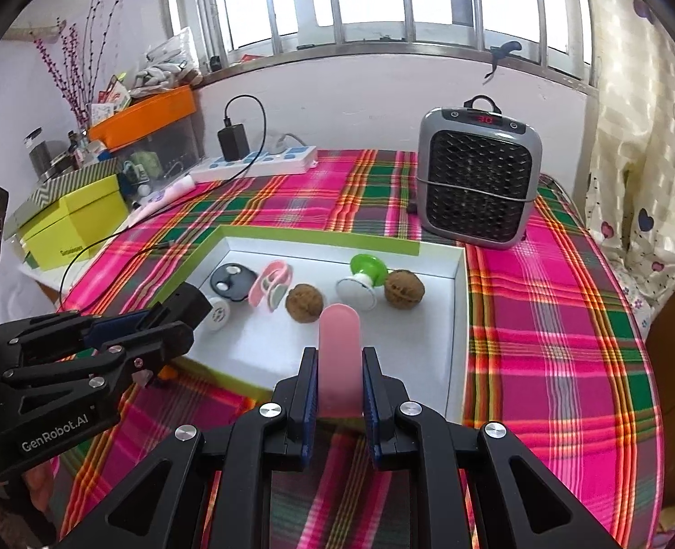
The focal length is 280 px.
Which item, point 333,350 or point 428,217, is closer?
point 333,350

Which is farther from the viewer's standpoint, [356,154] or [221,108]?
[221,108]

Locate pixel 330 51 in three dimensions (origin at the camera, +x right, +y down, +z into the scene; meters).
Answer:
(-0.014, -0.447, 0.427)

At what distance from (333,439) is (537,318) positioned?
0.189 meters

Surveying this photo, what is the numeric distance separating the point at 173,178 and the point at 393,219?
536 millimetres

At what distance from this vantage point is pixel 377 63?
425 millimetres

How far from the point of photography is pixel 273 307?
0.222m

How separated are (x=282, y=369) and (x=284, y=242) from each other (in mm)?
124

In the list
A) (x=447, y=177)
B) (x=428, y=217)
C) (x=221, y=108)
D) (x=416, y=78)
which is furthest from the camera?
(x=221, y=108)

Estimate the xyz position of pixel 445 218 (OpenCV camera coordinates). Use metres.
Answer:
(0.103, -0.053, 0.247)

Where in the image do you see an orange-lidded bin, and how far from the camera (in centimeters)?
(148, 118), 40.7 centimeters

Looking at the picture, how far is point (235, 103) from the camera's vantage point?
538mm

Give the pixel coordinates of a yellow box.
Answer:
(71, 218)

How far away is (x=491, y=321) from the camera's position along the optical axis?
0.195 meters

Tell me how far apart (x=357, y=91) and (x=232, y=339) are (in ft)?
1.690

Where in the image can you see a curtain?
(646,164)

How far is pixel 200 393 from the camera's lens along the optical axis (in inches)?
6.88

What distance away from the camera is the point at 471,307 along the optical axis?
0.206 metres

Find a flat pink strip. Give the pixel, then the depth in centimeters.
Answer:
(340,336), 11.1 centimeters

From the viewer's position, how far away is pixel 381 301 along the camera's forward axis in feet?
0.727

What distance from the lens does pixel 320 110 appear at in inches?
20.45
